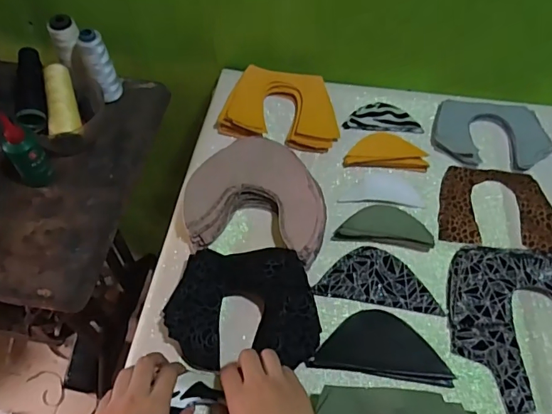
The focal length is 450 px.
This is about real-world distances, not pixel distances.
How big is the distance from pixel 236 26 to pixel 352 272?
1.302 ft

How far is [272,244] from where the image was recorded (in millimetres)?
576

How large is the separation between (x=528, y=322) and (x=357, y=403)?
233 mm

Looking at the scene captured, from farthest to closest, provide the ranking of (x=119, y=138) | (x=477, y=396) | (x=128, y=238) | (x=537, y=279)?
(x=128, y=238) > (x=119, y=138) > (x=537, y=279) > (x=477, y=396)

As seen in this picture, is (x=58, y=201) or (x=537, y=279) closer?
(x=537, y=279)

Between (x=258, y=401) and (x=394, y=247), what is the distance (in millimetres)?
262

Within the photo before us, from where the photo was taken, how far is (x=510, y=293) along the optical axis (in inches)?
20.75

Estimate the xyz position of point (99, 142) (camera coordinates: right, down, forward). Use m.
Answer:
(-0.255, -0.094, 0.648)

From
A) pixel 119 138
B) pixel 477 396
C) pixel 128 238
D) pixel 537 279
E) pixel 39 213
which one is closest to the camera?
pixel 477 396

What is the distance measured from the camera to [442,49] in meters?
0.66

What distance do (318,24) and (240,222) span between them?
303 mm

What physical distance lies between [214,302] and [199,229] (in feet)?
0.29

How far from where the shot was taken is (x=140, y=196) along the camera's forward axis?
1088mm

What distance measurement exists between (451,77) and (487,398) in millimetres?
462

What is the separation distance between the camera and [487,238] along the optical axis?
584mm

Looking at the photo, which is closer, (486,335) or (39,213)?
(486,335)

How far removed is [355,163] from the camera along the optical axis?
63.5 centimetres

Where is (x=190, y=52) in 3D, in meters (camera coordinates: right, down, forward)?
(-0.139, -0.250, 0.729)

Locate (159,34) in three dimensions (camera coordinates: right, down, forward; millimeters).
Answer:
(-183, -270, 702)

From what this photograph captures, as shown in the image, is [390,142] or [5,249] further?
[390,142]

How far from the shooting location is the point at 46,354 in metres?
1.16

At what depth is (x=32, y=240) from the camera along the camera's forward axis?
57.0cm

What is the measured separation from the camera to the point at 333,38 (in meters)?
0.66
